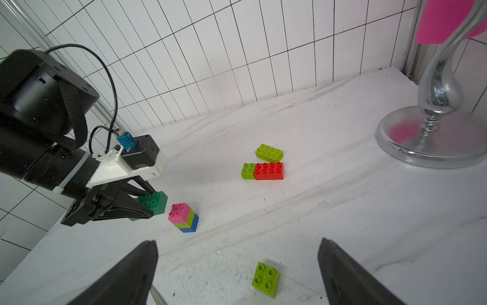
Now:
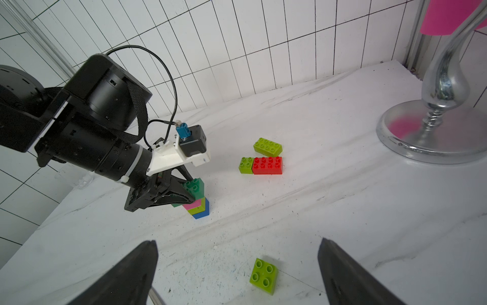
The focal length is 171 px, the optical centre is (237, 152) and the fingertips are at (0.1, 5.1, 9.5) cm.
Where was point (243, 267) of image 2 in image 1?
[246, 271]
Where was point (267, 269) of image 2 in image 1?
[269, 272]
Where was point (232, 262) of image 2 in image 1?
[234, 266]
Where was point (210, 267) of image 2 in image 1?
[213, 271]
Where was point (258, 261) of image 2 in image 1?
[260, 265]
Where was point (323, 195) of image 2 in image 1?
[323, 200]
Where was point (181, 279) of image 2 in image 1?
[185, 283]
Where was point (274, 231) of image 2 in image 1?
[275, 235]
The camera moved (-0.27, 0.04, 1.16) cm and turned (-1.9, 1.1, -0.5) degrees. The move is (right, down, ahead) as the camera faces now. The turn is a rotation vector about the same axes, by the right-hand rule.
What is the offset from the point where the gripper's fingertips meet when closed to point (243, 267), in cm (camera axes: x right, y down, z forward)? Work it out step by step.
Match in image 1: (246, 271)
Lens distortion: small
Without the rotation = (246, 271) rotated by (1.9, -1.1, 0.5) degrees = (242, 263)
Disparity in y = 263 − 267 = -4 px, too small to triangulate
Depth ≈ 27.5 cm
Right of the camera ≈ 1.1 cm
Down from the camera ≈ 17.3 cm
From the fingertips = (right, down, depth) − fingertips = (1.1, 17.3, 27.5) − (0.1, 5.1, 9.5) = (1.0, 12.2, 18.0) cm
Between the fingers? no
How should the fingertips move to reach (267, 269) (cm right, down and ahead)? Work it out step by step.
Match in image 1: (269, 272)
Lens distortion: small
Without the rotation = (269, 272) rotated by (1.9, -1.1, 0.5) degrees = (264, 264)
Disparity in y = 264 − 269 = -5 px, too small to triangulate
Depth ≈ 24.7 cm
Right of the camera ≈ 4.5 cm
Down from the camera ≈ 15.8 cm
From the fingertips = (right, down, depth) − fingertips = (4.5, 15.8, 24.7) − (0.1, 5.1, 9.5) = (4.4, 10.7, 15.2) cm
Between the fingers? no
